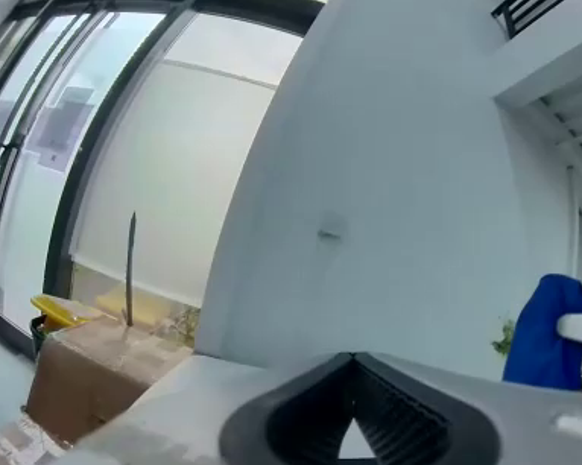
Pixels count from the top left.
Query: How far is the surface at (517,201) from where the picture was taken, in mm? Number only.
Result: 905
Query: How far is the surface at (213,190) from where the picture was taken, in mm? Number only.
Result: 1149
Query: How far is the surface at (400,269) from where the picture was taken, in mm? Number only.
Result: 829
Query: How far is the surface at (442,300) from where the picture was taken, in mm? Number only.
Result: 828
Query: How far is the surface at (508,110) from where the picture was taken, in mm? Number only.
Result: 957
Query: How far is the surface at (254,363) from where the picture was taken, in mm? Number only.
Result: 762
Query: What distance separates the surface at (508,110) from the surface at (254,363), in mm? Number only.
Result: 1996
